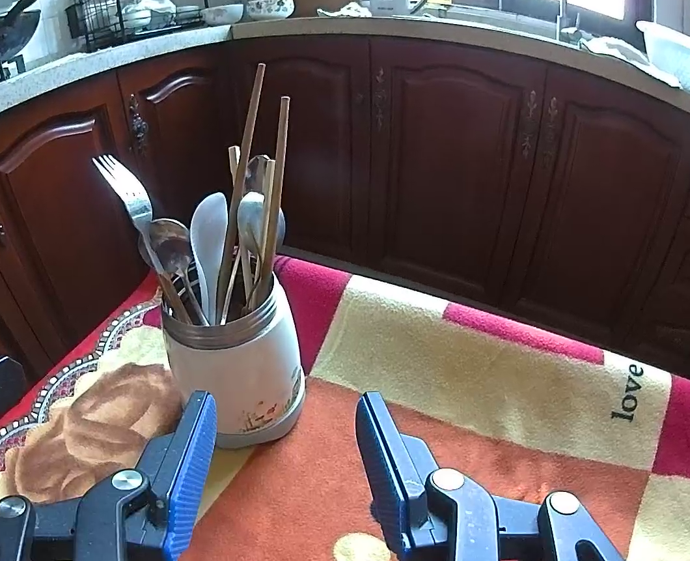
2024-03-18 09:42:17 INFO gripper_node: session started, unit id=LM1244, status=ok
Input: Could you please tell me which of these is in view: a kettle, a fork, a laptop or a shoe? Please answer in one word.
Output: Fork
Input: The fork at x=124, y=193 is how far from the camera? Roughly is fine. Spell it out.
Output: Nine inches.
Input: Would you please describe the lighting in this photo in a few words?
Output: Bright, with light at the top right
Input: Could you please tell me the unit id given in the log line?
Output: LM1244
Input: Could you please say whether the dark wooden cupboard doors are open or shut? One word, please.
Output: Shut
